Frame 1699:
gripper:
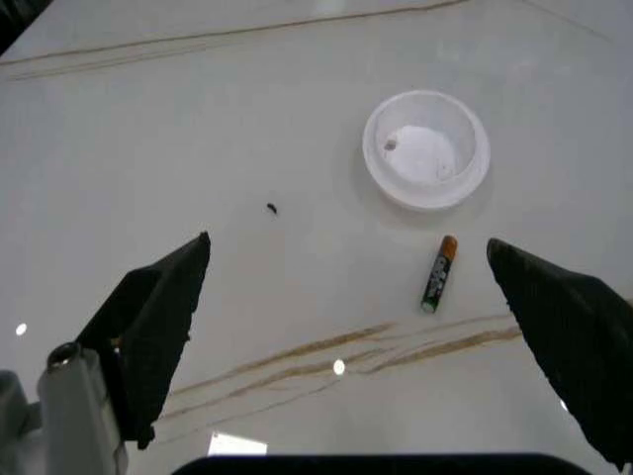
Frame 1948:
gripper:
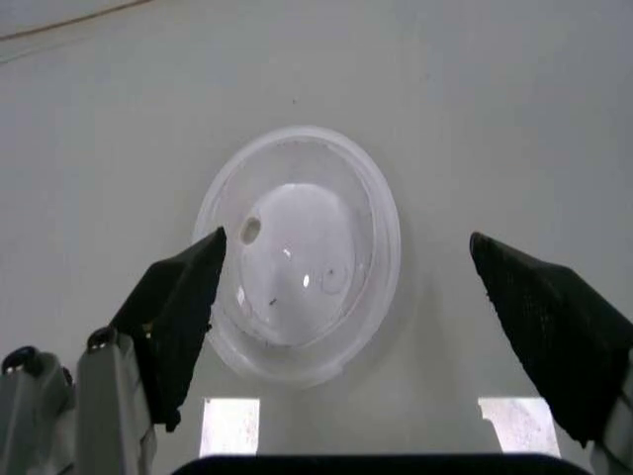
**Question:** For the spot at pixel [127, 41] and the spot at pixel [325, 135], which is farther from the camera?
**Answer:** The spot at pixel [127, 41].

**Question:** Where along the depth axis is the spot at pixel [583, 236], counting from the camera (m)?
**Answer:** Around 0.130 m.

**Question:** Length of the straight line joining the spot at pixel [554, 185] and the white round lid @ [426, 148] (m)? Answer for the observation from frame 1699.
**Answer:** Around 0.086 m.

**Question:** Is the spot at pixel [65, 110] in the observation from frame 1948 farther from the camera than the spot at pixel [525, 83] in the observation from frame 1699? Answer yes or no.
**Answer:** No.

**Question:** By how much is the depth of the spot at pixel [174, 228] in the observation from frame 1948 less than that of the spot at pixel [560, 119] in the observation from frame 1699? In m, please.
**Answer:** 0.075 m.

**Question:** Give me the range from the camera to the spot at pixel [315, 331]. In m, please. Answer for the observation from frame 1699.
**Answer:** Around 0.197 m.

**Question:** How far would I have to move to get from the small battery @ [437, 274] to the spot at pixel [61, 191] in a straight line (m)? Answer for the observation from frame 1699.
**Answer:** Around 0.317 m.

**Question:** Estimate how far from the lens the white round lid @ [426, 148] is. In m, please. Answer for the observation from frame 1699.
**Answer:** Around 0.244 m.

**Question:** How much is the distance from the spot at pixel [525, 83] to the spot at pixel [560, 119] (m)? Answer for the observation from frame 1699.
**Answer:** Around 0.037 m.

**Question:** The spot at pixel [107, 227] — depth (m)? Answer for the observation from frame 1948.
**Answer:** Around 0.173 m.

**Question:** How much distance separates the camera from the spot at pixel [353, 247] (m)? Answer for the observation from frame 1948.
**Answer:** Around 0.143 m.

